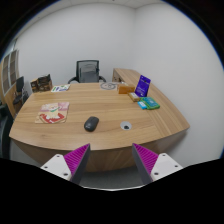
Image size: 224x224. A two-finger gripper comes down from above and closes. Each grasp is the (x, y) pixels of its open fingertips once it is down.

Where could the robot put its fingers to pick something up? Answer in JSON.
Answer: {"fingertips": [[84, 121], [98, 126]]}

